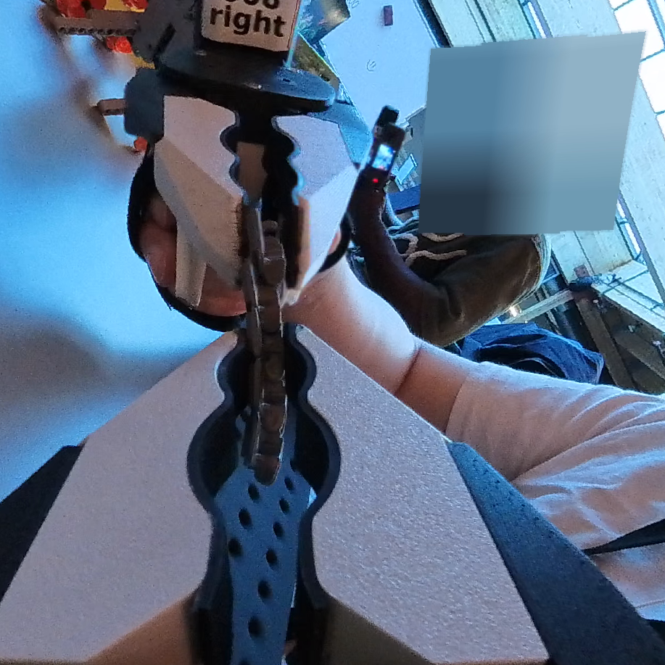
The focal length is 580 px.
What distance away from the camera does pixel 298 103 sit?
0.237 metres

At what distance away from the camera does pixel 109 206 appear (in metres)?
0.346

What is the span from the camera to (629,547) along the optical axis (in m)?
0.332

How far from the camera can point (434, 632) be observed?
6.5 centimetres

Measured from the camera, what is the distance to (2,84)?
303mm

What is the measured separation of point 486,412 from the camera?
0.455 meters

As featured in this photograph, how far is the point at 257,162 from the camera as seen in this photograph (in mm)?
241
